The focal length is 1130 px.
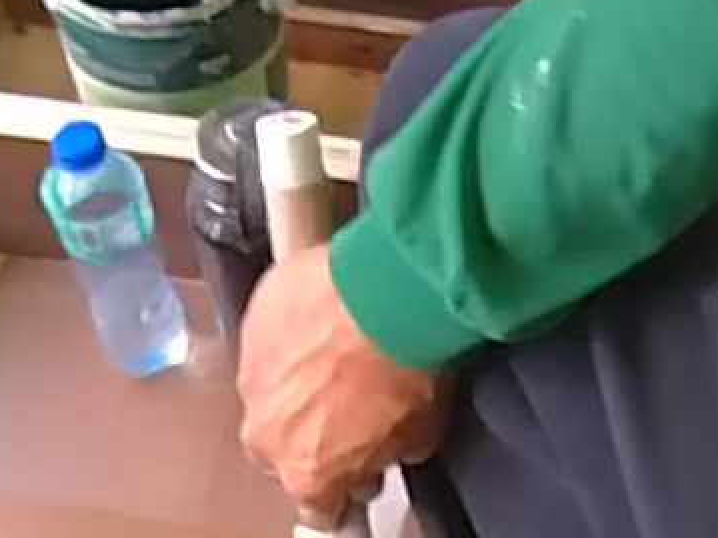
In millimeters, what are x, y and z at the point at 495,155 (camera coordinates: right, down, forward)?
(48, -40, 399)

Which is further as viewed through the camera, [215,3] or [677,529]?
[215,3]

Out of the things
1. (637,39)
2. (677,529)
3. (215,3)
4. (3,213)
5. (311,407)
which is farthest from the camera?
(3,213)

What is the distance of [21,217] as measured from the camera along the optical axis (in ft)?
2.865

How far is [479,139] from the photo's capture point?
0.401m

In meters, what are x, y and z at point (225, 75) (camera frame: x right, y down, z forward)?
(-0.095, -0.138, 0.816)

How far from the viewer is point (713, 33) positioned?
0.343 m

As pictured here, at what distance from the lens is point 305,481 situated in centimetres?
47.6

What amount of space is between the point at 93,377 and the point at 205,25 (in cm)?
27.0

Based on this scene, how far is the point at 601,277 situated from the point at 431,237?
67 mm

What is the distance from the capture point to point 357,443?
1.541 feet

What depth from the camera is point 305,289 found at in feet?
1.533

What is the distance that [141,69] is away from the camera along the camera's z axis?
31.88 inches

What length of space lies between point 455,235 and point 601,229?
0.179 feet

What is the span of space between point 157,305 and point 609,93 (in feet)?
1.752

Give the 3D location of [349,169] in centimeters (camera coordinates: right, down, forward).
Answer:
(-0.7, -6.8, 77.5)

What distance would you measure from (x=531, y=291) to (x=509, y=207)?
0.034 m

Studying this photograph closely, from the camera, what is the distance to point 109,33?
0.773m

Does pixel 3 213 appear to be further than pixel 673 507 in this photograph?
Yes

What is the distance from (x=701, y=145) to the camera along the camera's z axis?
37.2 centimetres

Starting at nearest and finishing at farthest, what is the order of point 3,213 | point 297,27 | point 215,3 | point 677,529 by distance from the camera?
point 677,529 < point 215,3 < point 3,213 < point 297,27

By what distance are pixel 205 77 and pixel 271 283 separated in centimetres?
36.7

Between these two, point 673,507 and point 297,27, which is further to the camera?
point 297,27
